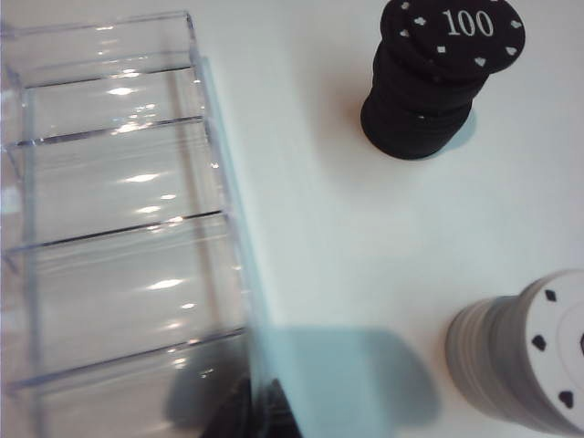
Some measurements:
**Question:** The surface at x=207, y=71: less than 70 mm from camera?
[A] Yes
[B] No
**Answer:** B

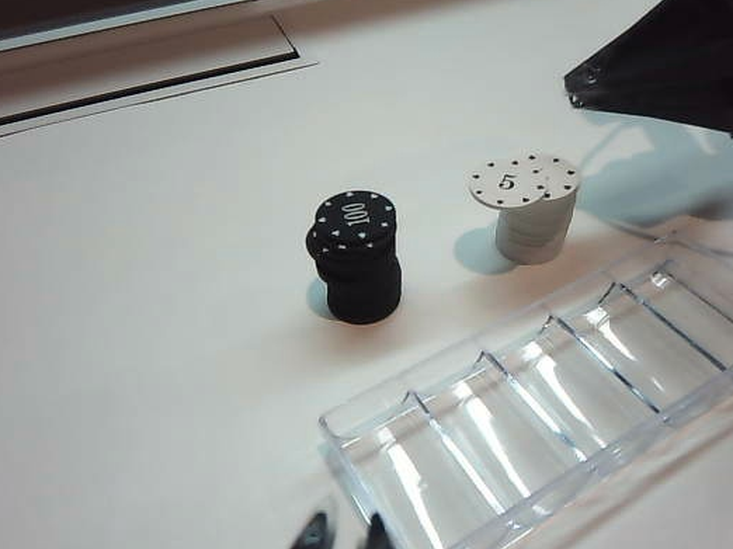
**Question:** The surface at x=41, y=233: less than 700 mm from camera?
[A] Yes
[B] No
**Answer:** A

